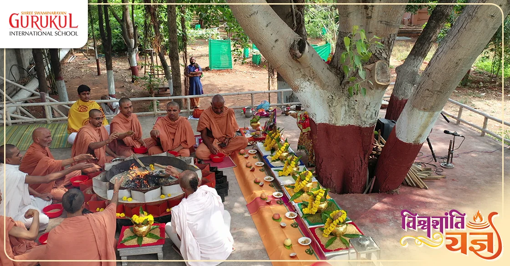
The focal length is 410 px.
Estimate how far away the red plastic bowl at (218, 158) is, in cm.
768.8
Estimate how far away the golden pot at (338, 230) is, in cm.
481.1
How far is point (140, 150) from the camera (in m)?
7.668
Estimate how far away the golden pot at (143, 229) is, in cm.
491.8
